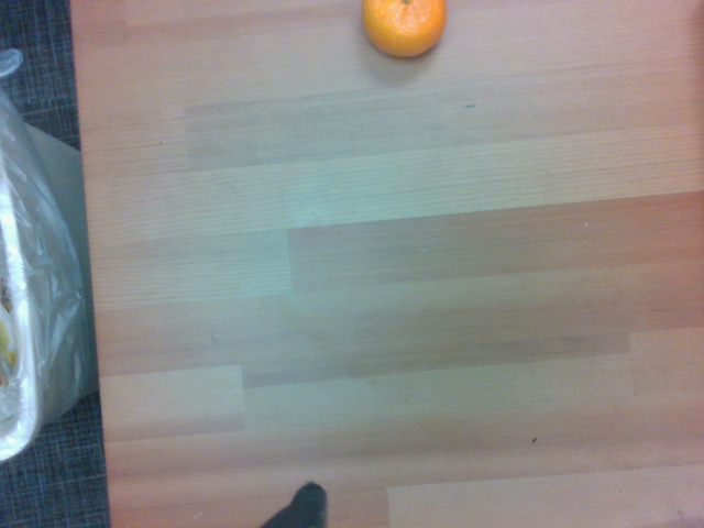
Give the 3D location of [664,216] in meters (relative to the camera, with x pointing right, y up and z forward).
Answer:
(0.196, 0.026, 0.424)

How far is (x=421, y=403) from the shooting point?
421 millimetres

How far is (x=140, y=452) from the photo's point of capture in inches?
16.71

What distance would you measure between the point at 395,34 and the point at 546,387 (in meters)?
0.238

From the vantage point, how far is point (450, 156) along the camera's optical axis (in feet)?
1.407

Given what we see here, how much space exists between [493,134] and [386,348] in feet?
0.502

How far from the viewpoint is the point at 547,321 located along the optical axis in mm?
422

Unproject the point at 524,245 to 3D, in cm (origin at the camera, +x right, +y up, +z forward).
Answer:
(10.8, 0.8, 42.5)

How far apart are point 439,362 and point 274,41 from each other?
0.233 metres

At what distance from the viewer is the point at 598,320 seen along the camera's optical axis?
16.60 inches

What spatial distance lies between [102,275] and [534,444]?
0.961 ft

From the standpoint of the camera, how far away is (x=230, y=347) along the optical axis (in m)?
0.425

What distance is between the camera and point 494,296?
1.389 feet

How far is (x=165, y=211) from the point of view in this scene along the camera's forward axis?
431 millimetres

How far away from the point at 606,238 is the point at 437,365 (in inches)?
5.28

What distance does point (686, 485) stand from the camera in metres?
0.416

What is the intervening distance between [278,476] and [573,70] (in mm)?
319

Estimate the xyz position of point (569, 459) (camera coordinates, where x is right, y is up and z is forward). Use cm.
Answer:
(13.4, -12.5, 41.8)
